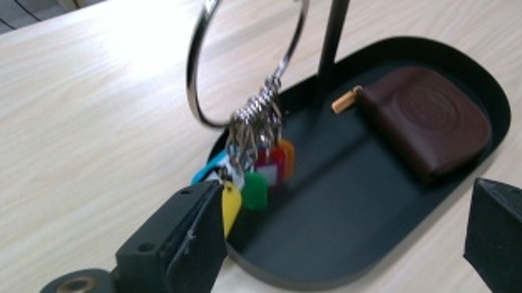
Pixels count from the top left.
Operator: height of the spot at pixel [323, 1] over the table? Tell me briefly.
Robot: Its height is 0.0 cm.
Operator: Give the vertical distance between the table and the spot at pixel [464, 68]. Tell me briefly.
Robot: Its height is 1.9 cm.
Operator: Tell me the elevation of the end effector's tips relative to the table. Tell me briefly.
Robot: I'd estimate 15.5 cm.
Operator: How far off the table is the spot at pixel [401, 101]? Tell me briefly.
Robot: It's 3.0 cm up.
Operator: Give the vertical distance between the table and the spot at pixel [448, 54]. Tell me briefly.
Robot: Its height is 2.4 cm.
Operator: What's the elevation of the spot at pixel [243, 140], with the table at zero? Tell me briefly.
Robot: It's 8.4 cm up.
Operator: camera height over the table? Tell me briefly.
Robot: The camera is at 25.4 cm.
